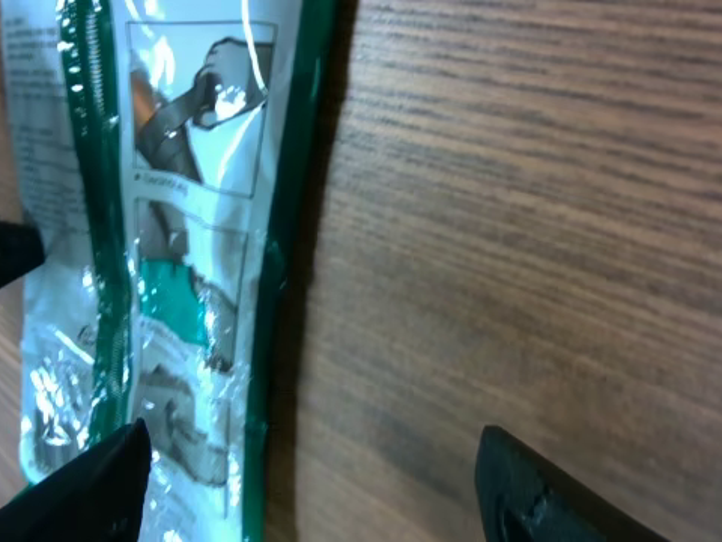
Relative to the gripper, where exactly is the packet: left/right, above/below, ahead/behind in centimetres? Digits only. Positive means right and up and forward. [-4, 6, 6]
